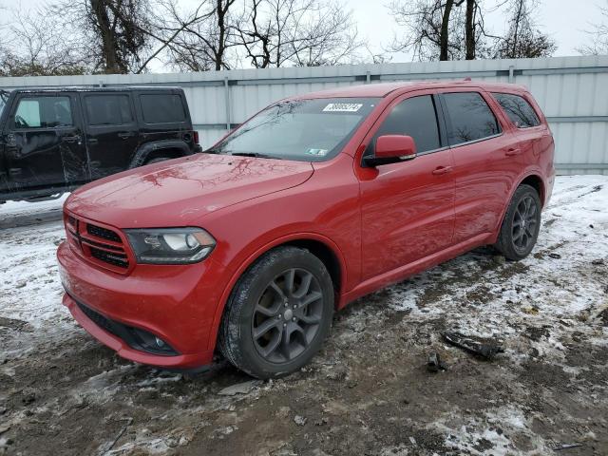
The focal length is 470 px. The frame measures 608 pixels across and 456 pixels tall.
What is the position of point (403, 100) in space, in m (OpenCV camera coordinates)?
(0.76, -0.98, 3.63)

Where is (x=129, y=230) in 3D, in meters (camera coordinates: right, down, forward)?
(-0.90, 0.01, 2.45)

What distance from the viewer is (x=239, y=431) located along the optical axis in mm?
2412

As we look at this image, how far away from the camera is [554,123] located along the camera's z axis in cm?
1059

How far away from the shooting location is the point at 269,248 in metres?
2.65

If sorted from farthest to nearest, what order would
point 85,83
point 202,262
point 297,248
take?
point 85,83
point 297,248
point 202,262

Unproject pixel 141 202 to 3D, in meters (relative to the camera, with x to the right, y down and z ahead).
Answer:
(-0.89, -0.14, 2.59)

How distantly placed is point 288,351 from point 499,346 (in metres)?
1.44

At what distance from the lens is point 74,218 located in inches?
114

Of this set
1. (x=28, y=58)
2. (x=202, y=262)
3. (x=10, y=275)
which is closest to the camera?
(x=202, y=262)

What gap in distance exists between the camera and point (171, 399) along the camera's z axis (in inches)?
106

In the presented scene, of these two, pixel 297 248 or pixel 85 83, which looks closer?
pixel 297 248

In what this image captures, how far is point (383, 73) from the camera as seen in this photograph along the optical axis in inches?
421

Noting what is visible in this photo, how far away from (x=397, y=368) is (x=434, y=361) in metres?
0.23

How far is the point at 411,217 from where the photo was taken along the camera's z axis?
3480 mm

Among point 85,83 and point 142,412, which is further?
point 85,83

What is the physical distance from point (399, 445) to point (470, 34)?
19.4m

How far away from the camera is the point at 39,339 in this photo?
11.3ft

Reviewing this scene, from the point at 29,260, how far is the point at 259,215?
373cm

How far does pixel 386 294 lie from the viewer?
409cm

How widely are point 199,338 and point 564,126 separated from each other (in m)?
10.7

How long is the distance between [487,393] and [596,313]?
1.60m

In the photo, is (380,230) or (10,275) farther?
(10,275)
